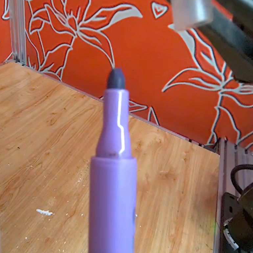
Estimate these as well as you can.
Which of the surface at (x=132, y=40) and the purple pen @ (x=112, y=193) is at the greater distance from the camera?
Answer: The surface at (x=132, y=40)
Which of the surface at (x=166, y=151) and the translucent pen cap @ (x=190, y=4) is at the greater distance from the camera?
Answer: The surface at (x=166, y=151)
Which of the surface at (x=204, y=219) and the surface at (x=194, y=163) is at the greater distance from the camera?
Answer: The surface at (x=194, y=163)
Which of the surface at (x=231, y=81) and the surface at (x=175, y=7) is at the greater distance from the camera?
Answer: The surface at (x=231, y=81)
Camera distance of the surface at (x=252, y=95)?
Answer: Around 62.0cm
